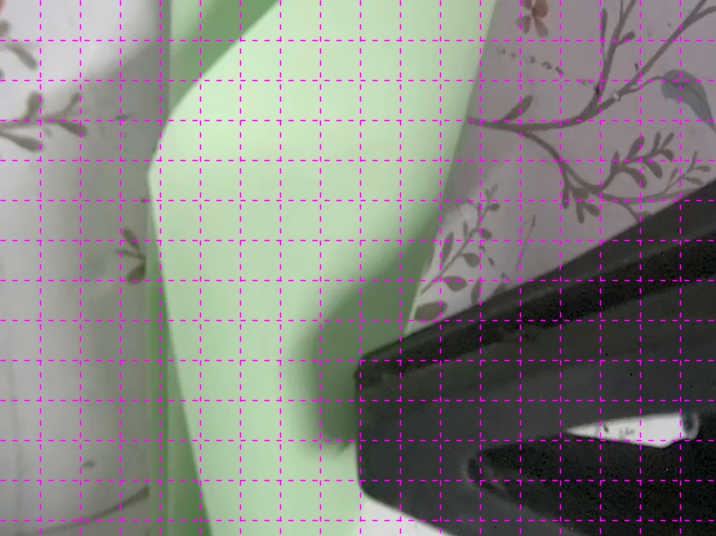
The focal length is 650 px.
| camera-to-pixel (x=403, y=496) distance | 93 mm |
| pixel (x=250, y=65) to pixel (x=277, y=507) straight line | 65 mm |
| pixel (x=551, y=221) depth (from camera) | 148 mm |
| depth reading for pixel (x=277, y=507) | 99 mm |
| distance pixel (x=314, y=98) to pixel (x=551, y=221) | 65 mm |
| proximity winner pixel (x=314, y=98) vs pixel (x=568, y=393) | pixel (x=568, y=393) |
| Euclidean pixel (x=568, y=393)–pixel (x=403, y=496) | 27 mm |
